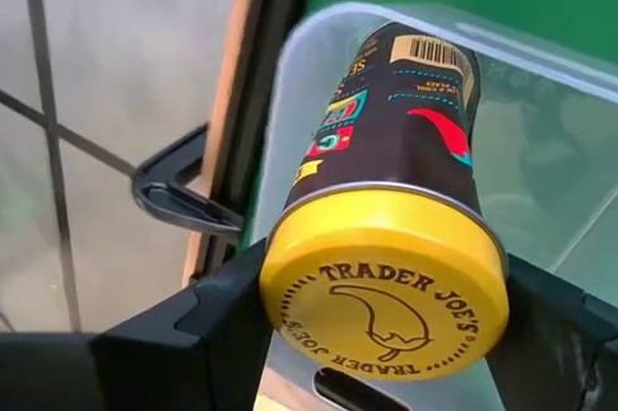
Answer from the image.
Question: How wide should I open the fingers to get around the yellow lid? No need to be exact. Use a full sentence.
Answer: The real-world width of the yellow lid is close to 43 mm.

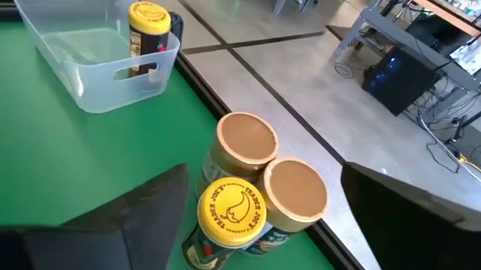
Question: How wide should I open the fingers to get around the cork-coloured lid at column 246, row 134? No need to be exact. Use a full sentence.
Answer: The real-world width of the cork-coloured lid at column 246, row 134 is close to 58 mm.

